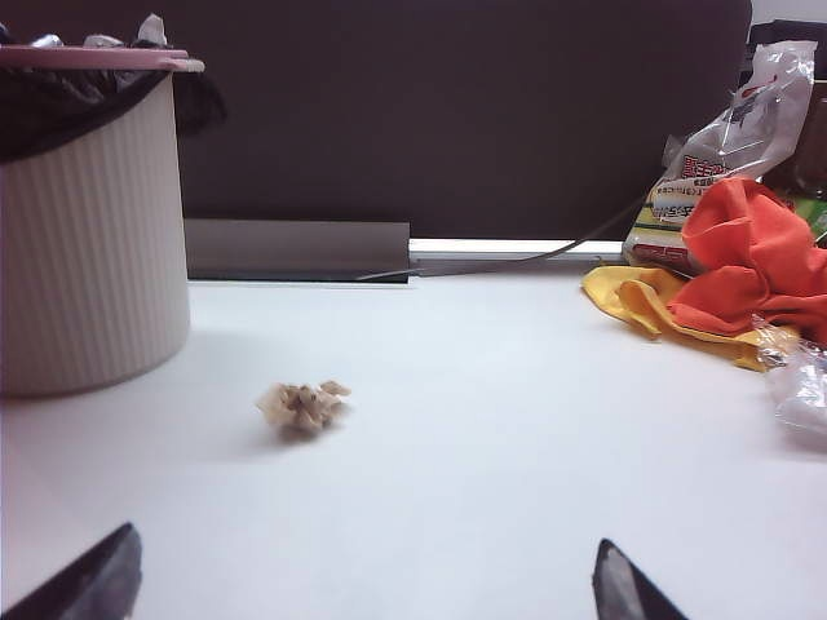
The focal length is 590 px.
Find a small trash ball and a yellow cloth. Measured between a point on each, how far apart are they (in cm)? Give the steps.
Small trash ball: pixel (301, 404), depth ≈ 42.4 cm
Yellow cloth: pixel (646, 304), depth ≈ 60.4 cm
Gap across the image ≈ 32.6 cm
Depth gap = 60.4 − 42.4 = 18.0 cm
Total distance = √(gap across the image² + depth gap²) = √(32.6² + 18.0²) = 37.2 cm
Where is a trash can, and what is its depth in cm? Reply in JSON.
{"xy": [85, 218], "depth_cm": 42.7}
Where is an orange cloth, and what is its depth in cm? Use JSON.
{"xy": [756, 266], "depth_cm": 58.4}
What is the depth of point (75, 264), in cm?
43.4
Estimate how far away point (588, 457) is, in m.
0.407
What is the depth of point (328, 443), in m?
0.416
